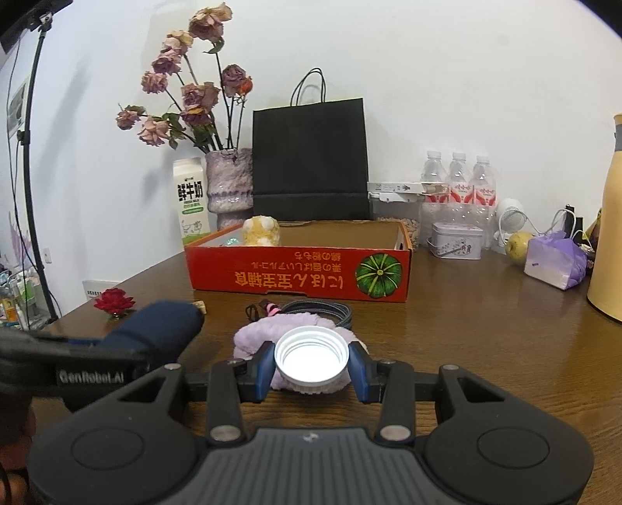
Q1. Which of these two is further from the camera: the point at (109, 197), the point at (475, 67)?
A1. The point at (109, 197).

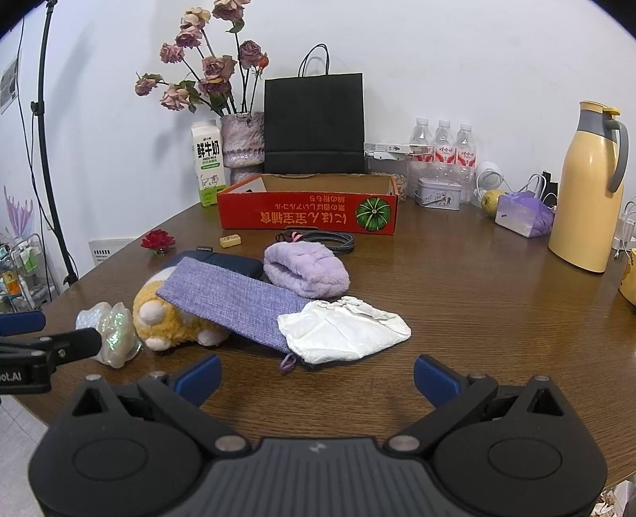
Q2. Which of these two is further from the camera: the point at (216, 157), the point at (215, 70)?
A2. The point at (216, 157).

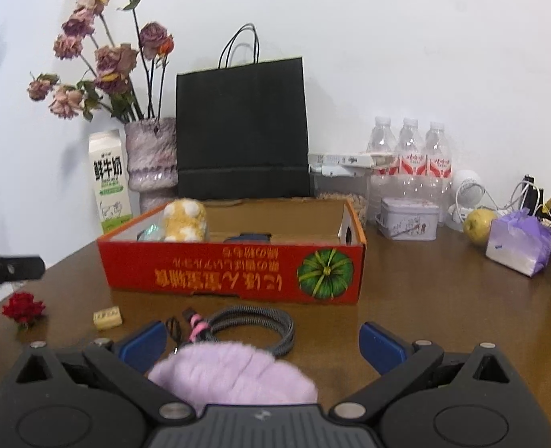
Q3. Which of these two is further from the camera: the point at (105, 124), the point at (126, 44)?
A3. The point at (105, 124).

